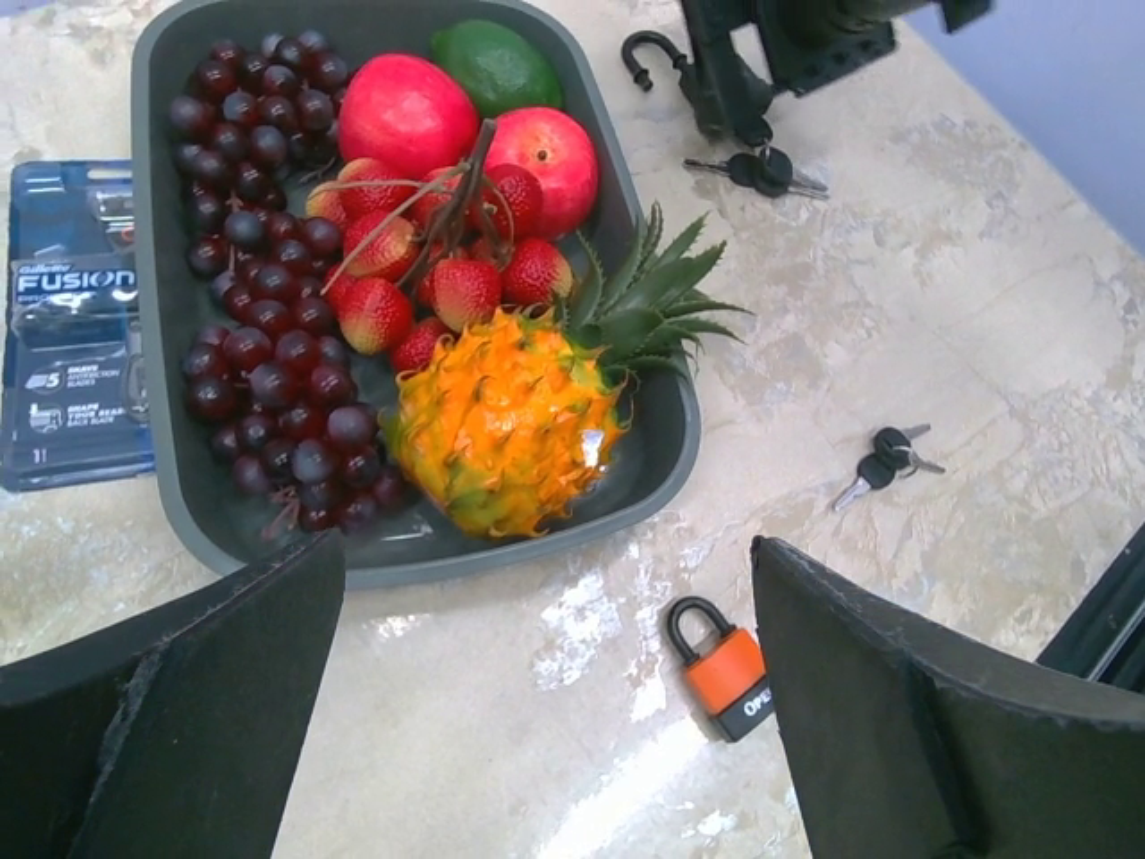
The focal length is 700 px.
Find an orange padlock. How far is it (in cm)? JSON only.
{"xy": [729, 684], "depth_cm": 35.7}
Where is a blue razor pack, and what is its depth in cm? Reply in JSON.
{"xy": [74, 412], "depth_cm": 35.4}
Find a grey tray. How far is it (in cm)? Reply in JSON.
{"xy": [415, 546], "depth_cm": 36.3}
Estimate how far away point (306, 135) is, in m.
0.398
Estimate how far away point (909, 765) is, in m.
0.077
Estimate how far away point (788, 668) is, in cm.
12.1
